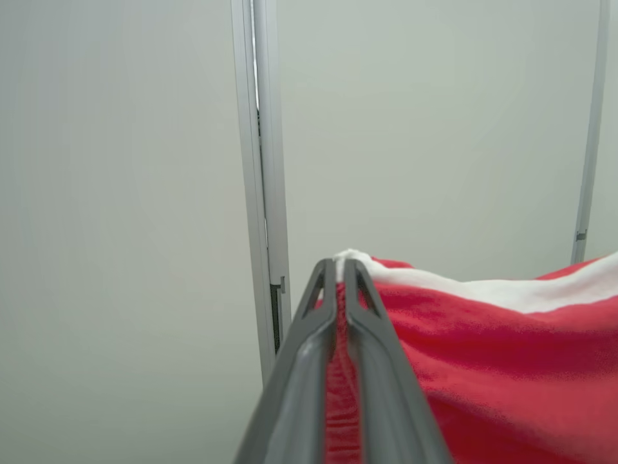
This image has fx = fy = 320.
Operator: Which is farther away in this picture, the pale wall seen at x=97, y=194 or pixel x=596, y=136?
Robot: pixel x=596, y=136
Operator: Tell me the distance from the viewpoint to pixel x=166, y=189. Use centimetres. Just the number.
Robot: 52.6
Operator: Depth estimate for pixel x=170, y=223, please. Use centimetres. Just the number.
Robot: 53.5
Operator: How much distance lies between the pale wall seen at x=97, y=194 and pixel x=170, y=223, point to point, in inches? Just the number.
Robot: 4.1
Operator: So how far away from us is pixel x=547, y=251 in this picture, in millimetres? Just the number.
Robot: 892
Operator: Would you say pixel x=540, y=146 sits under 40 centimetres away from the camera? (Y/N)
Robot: N
